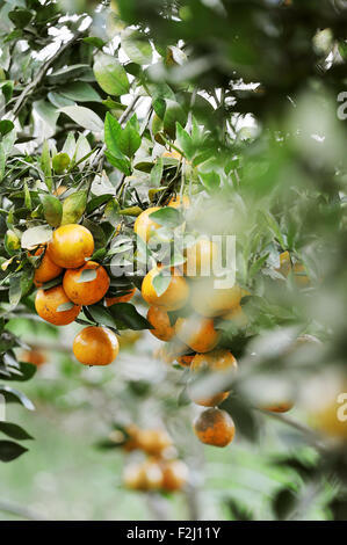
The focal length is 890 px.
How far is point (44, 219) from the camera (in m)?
1.123
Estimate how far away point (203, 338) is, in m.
1.048
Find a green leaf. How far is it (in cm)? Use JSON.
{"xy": [47, 165], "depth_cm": 112.5}
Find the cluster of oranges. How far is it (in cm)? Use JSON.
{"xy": [74, 291], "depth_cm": 108.7}
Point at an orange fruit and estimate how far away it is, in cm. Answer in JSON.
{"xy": [212, 365], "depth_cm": 108.3}
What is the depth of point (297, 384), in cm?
64.8
